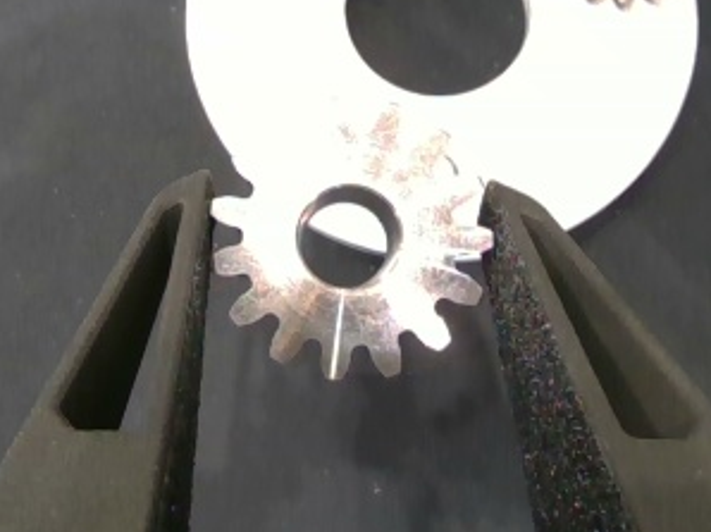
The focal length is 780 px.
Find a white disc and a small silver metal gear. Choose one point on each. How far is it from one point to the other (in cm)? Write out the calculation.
White disc: at (559, 127), depth ≈ 20.4 cm
Small silver metal gear: at (385, 175), depth ≈ 11.4 cm
Gap in the image plane ≈ 6.1 cm
Depth gap = 20.4 − 11.4 = 9.0 cm
Straight-line distance = √(gap in the image plane² + depth gap²) = √(6.1² + 9.0²) = 10.9 cm
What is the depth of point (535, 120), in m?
0.205
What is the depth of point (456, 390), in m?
0.204
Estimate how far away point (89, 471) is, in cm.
7.1
